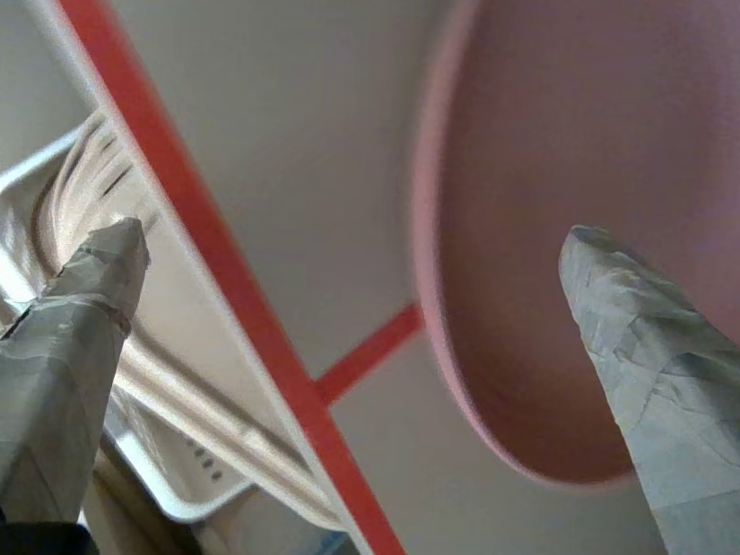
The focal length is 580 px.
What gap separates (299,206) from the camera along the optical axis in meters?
0.147

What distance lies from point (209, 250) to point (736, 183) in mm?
214

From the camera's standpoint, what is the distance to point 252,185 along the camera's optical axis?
13.9cm

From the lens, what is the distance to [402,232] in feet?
0.547

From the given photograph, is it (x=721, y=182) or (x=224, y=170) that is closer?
(x=224, y=170)

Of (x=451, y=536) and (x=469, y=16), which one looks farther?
(x=451, y=536)

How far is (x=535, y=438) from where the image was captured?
0.190 metres

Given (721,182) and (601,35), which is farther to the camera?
(721,182)

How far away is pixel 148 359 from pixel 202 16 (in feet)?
0.499

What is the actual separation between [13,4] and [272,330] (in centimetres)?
44.5

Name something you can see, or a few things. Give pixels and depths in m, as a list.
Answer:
- white basket (23, 212): 0.296 m
- pink dish (628, 170): 0.211 m

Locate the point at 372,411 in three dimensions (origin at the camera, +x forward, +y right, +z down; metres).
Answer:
(0.177, 0.000, 0.040)

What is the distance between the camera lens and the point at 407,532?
0.198 metres

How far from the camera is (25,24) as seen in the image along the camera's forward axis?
44.1cm

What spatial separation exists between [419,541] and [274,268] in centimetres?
11.5

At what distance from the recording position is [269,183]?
141 millimetres

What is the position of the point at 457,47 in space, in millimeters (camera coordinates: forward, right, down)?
(142, 21, -55)

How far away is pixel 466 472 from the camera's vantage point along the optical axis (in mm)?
207
